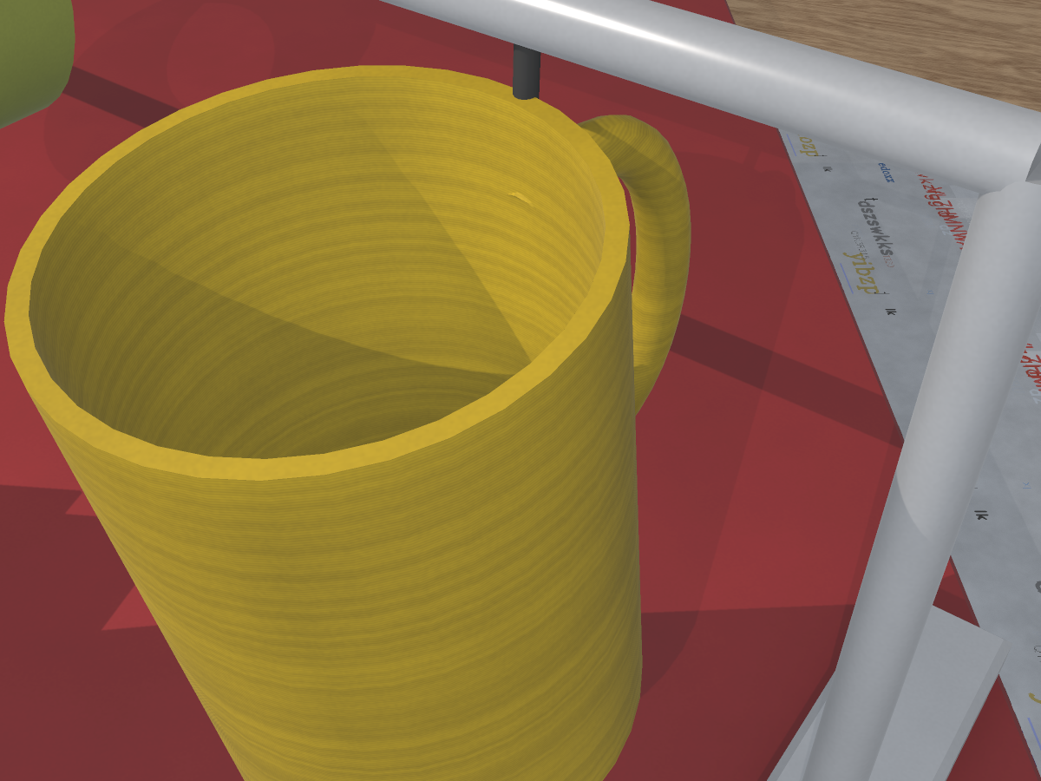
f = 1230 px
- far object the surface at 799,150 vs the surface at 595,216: surface at 799,150
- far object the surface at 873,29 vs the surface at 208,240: surface at 873,29
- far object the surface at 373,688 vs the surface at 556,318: surface at 556,318
